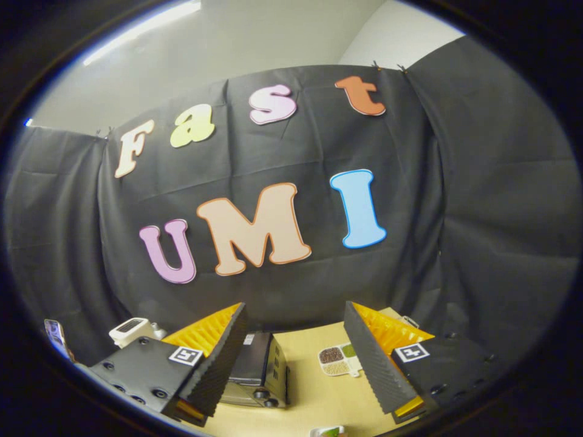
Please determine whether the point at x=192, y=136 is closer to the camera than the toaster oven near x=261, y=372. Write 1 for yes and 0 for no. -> 0
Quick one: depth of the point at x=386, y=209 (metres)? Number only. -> 0.662
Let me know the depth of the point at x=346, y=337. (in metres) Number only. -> 0.561
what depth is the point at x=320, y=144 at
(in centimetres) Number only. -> 66.2
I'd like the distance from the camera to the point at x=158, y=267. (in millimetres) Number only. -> 701
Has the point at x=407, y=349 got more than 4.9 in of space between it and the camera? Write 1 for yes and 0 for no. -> 0
